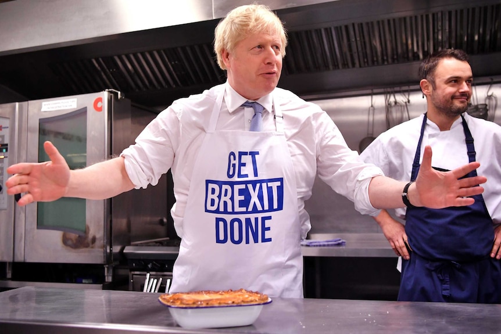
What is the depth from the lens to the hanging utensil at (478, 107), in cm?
314.1
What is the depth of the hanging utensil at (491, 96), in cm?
323.6
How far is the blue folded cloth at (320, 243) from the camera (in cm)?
299.8
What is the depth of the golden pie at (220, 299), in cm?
106.8
